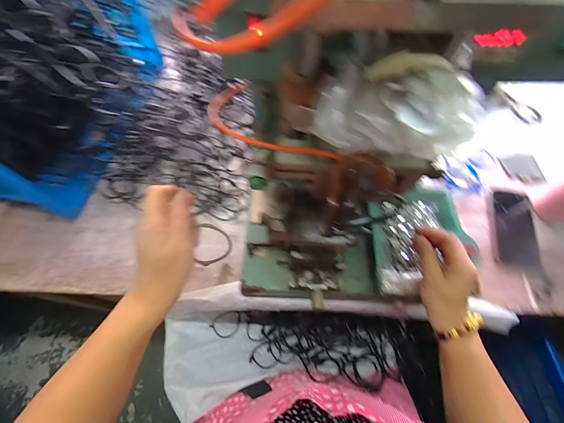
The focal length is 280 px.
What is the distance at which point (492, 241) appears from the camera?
517mm

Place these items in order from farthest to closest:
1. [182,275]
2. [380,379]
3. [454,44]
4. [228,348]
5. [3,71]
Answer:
[228,348], [380,379], [3,71], [182,275], [454,44]

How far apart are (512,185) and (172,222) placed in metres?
0.668

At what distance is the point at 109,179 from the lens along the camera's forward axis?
1.832 feet

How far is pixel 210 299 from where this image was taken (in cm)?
46.6

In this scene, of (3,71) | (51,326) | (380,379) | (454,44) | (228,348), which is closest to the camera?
(454,44)

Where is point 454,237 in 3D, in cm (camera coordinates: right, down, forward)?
(23.1, 3.5, 36.8)

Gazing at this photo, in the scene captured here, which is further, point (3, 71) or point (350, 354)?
point (350, 354)

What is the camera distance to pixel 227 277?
485 mm

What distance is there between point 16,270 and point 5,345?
95.7 centimetres

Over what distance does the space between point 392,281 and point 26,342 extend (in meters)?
1.473

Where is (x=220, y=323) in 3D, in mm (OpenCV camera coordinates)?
(-137, 247, 608)

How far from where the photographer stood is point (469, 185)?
1.874 ft

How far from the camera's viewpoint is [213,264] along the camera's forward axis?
1.605ft

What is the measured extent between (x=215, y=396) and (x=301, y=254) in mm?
326

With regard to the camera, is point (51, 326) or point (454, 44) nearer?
point (454, 44)

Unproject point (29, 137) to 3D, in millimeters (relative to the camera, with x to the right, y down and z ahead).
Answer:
(-413, -121, 451)

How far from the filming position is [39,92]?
17.58 inches

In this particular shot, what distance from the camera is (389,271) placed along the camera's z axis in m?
0.423

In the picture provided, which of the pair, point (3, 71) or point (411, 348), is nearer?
point (3, 71)

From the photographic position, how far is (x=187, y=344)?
1.851 ft

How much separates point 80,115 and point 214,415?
0.584 meters

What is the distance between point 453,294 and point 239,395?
0.367 m
